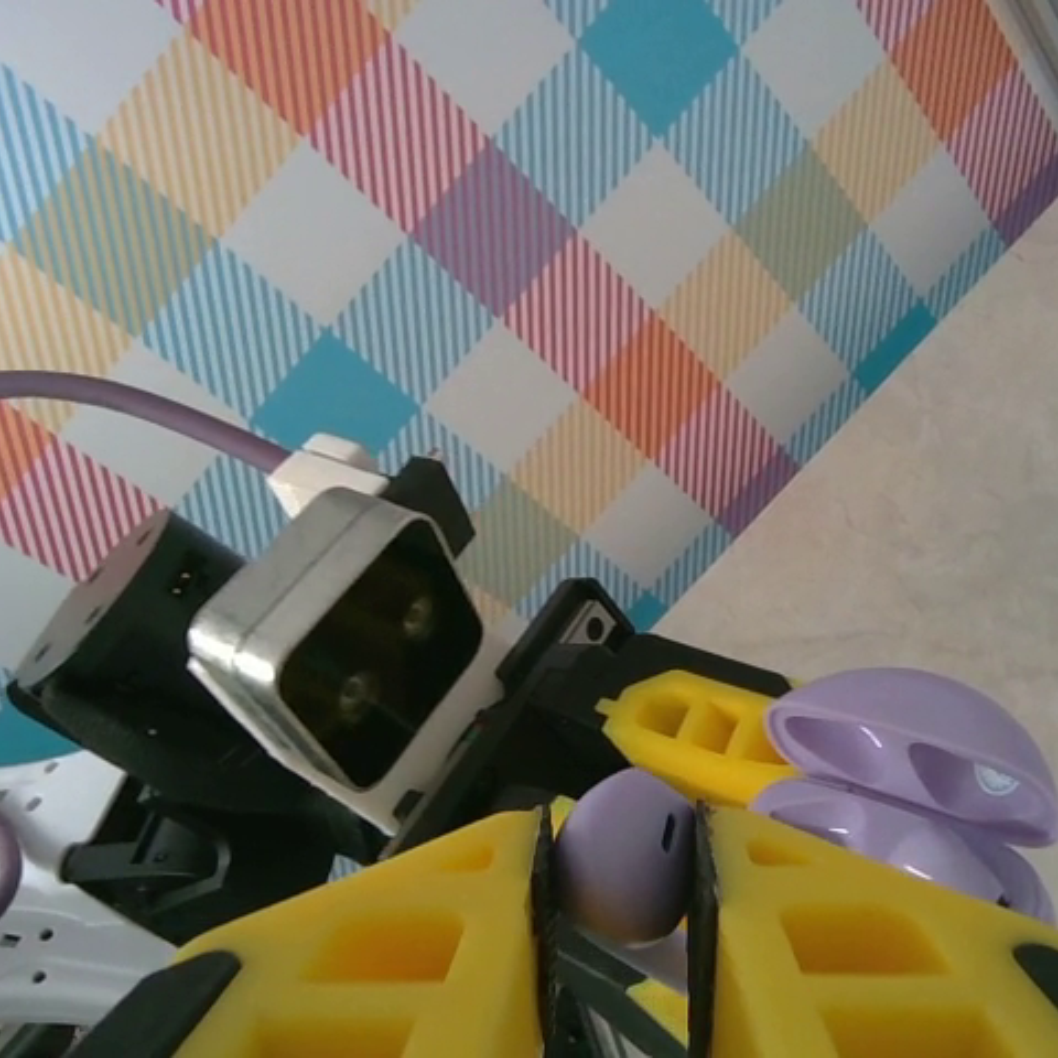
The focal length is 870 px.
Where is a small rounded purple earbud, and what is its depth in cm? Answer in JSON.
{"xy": [624, 854], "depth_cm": 8.0}
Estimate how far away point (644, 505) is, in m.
0.742
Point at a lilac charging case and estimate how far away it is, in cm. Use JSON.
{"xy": [929, 781], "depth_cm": 13.4}
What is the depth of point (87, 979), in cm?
39.7
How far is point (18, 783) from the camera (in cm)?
31.8
